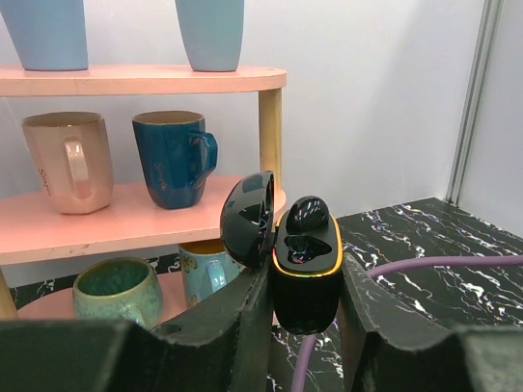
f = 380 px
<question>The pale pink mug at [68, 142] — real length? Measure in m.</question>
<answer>0.120 m.</answer>
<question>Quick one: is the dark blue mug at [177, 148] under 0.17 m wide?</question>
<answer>Yep.</answer>
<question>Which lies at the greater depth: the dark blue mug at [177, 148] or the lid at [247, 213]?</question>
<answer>The dark blue mug.</answer>
